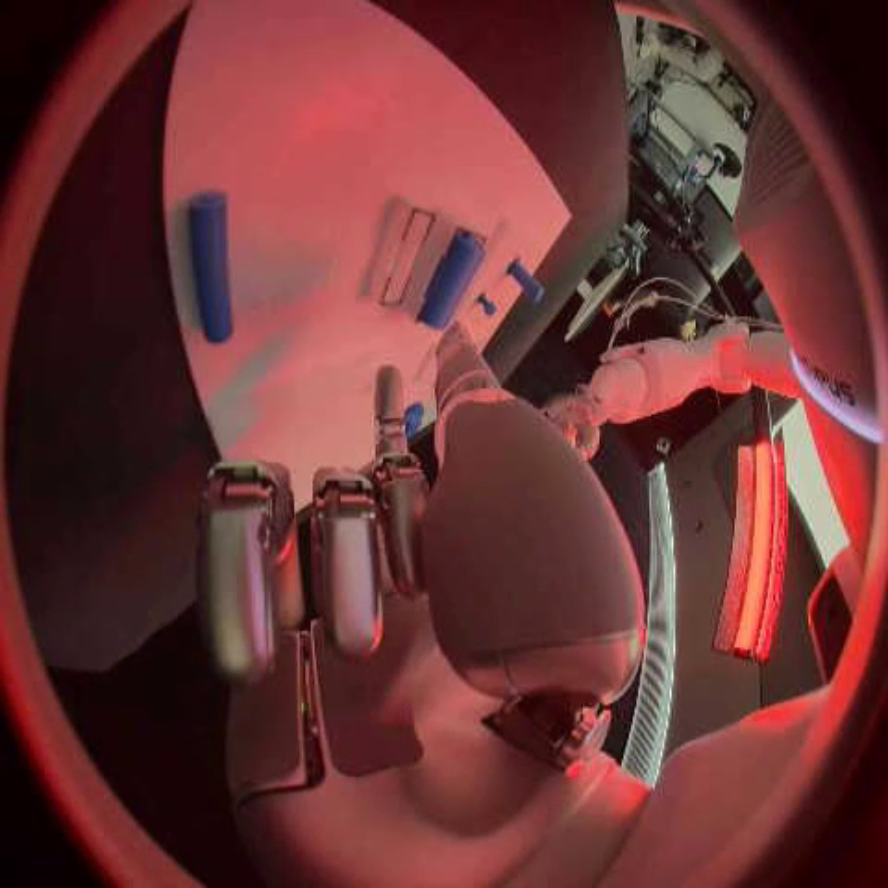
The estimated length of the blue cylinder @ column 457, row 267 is 0.06 m.
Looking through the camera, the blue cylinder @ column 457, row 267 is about 0.15 m away.
